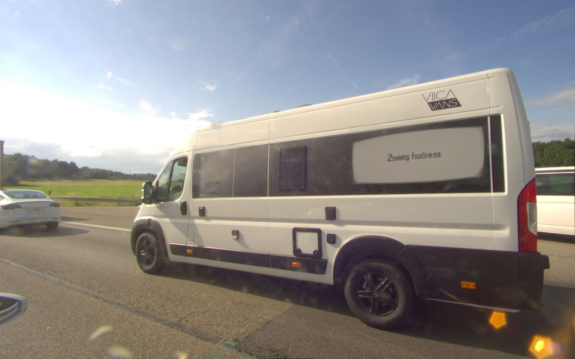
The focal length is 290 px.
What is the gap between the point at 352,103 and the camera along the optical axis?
337 centimetres

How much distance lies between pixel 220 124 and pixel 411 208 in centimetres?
295

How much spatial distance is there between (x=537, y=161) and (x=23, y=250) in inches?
381

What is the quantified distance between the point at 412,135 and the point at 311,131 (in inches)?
45.0

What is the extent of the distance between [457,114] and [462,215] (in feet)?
2.97

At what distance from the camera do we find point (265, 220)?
3841mm

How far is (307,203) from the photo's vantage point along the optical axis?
11.5 ft

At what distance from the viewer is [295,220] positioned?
358 cm

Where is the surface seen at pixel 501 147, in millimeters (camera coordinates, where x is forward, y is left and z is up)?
(2529, -1838, 306)

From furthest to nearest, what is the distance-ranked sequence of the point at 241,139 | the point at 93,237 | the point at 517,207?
the point at 93,237 > the point at 241,139 > the point at 517,207

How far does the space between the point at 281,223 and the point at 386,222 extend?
1276 mm

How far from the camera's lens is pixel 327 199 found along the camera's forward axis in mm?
3362

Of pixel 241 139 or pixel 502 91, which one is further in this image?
pixel 241 139

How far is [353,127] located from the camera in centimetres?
327

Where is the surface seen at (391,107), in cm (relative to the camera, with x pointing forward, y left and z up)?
(310, -110, 78)

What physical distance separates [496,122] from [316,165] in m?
1.76

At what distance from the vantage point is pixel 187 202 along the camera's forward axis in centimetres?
462

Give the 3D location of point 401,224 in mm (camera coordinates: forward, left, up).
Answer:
(2940, -1132, -383)

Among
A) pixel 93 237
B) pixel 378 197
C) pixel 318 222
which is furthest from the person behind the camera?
pixel 93 237

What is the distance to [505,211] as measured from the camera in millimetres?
2513

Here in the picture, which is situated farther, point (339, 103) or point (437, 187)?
point (339, 103)

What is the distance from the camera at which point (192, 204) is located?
4540 mm
